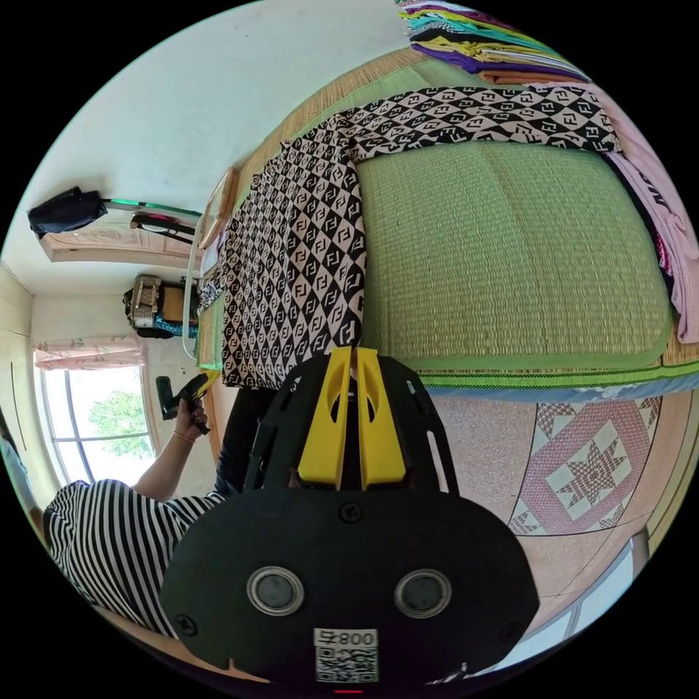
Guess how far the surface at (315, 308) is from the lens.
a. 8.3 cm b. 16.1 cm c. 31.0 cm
c
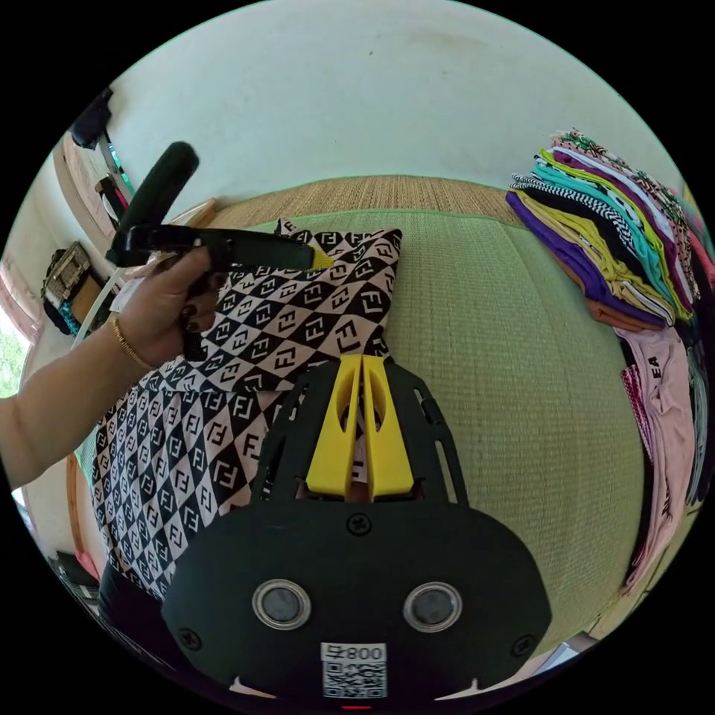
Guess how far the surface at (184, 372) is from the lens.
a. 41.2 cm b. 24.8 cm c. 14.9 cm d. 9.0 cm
b
